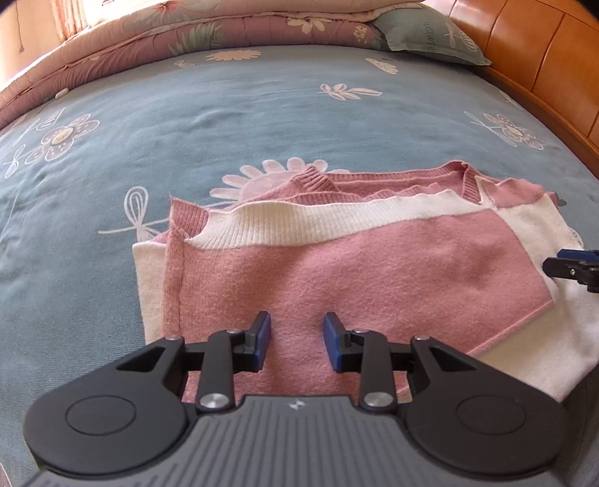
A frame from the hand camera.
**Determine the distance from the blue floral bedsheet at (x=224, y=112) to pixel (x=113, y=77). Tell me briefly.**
It comes to 57.8 cm.

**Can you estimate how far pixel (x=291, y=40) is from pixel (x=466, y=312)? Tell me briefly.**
The distance is about 90.2 cm.

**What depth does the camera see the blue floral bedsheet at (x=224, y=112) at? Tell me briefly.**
The camera is 37.1 cm from the blue floral bedsheet at (x=224, y=112).

